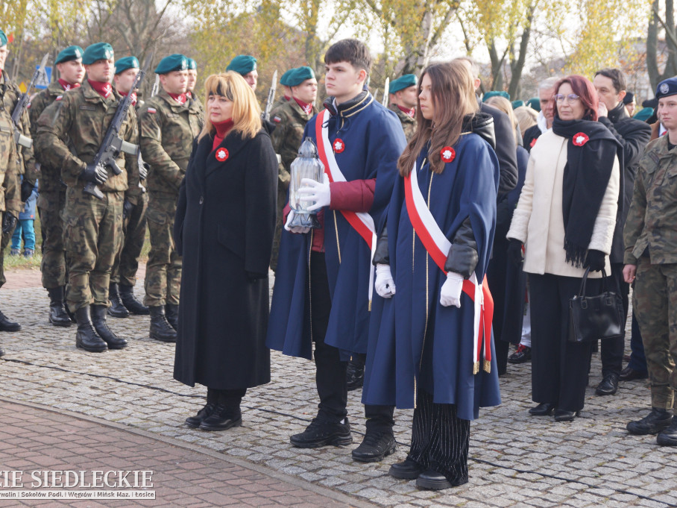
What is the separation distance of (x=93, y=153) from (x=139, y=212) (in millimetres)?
1145

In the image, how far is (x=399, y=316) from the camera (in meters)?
4.65

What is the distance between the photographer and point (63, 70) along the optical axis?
9194 mm

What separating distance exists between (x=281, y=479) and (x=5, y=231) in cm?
468

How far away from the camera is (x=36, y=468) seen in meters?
4.80

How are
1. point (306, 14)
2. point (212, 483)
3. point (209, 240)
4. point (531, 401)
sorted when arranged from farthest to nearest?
point (306, 14)
point (531, 401)
point (209, 240)
point (212, 483)

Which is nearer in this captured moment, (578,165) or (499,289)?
(578,165)

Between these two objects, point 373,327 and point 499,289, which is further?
point 499,289

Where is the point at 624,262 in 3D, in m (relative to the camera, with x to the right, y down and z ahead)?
(1.93, 0.06, 6.19)

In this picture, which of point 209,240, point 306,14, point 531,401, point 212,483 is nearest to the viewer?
point 212,483

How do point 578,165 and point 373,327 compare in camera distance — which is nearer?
point 373,327

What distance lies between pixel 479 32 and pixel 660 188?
15121mm

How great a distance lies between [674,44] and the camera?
24.5 meters

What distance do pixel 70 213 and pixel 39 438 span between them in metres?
3.11

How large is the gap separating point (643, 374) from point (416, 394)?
11.9ft

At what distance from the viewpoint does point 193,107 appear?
8.99 meters

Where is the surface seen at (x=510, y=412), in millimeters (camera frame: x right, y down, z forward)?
(1191, 1096, 6355)

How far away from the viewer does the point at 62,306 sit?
9397 mm

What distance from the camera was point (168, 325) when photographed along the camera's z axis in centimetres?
867

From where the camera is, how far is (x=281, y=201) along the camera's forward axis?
953cm

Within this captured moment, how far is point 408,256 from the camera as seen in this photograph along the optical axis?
183 inches

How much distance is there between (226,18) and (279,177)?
15551mm

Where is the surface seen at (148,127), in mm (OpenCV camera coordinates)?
(-1795, -1194, 8627)
